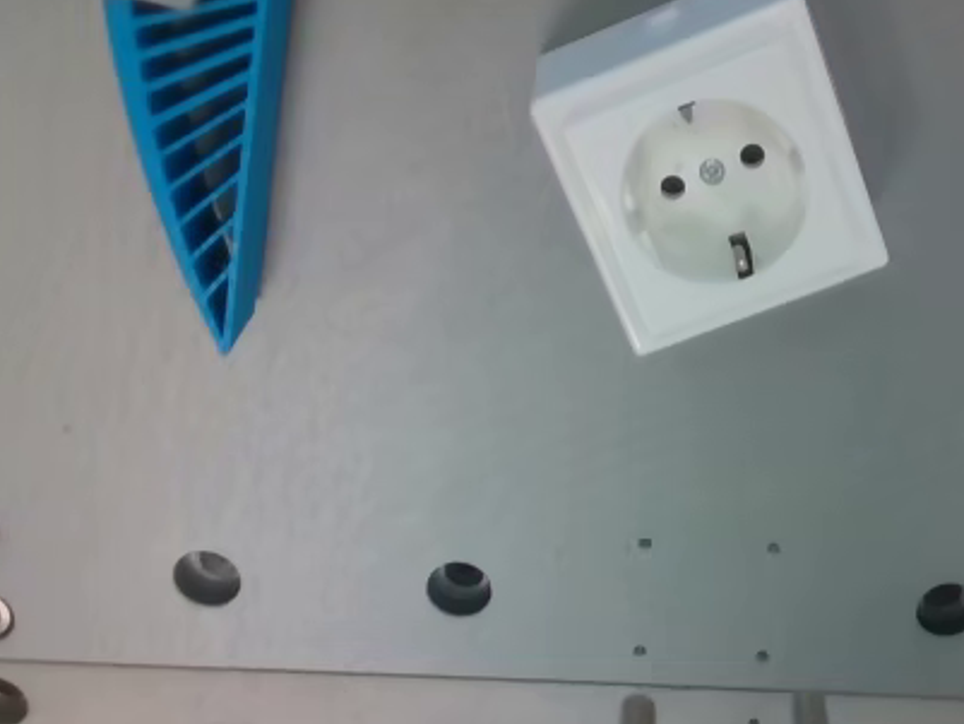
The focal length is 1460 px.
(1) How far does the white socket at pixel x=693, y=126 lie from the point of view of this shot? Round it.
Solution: ~0.31 m.
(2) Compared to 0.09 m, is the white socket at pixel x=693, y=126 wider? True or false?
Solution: False.
